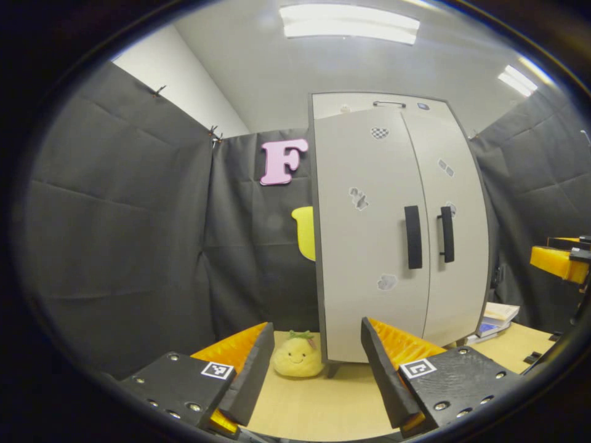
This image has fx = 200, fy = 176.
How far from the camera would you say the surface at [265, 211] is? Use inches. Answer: 46.8
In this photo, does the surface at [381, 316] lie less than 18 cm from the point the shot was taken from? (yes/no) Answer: no
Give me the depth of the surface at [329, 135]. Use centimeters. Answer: 56.0
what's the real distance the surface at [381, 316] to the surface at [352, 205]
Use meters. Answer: 0.359
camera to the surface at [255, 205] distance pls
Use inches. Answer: 47.2
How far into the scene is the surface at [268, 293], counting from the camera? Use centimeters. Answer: 111.3
